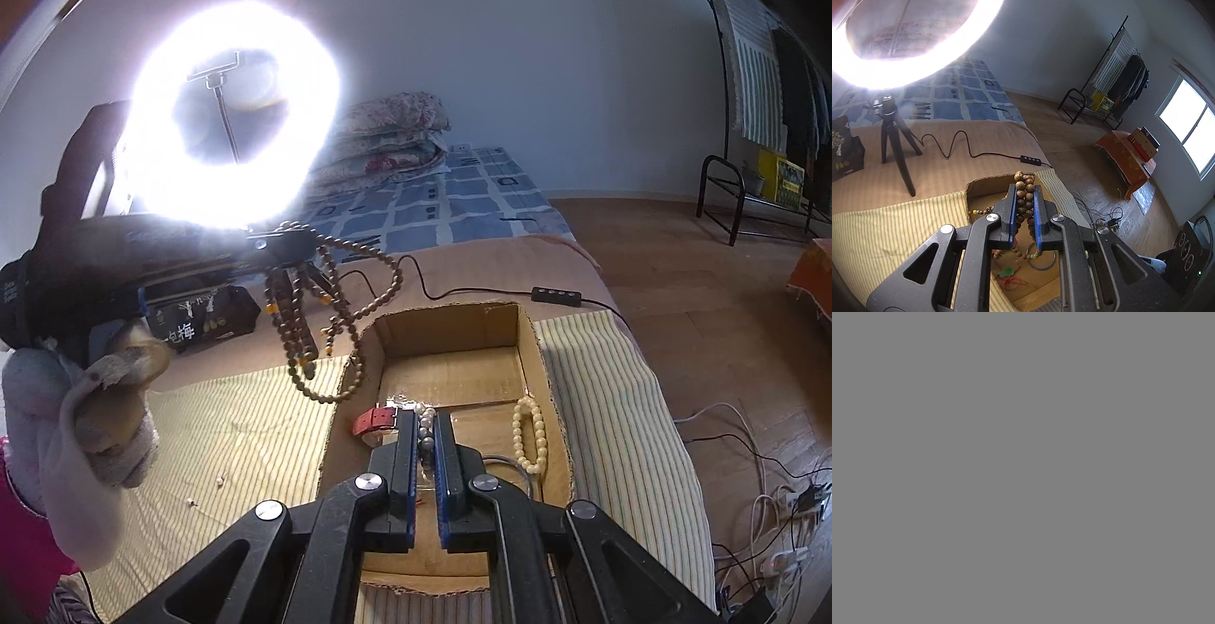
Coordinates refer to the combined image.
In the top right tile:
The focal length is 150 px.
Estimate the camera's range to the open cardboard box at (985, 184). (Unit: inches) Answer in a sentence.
From the lens, the open cardboard box at (985, 184) is about 11.3 in away.

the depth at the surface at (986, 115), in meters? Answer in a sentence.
From the lens, the surface at (986, 115) is about 0.570 m away.

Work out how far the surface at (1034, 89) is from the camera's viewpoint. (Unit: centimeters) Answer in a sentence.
From the lens, the surface at (1034, 89) is about 181.6 cm away.

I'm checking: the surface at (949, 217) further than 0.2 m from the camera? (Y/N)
Y

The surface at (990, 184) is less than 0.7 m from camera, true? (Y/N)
Y

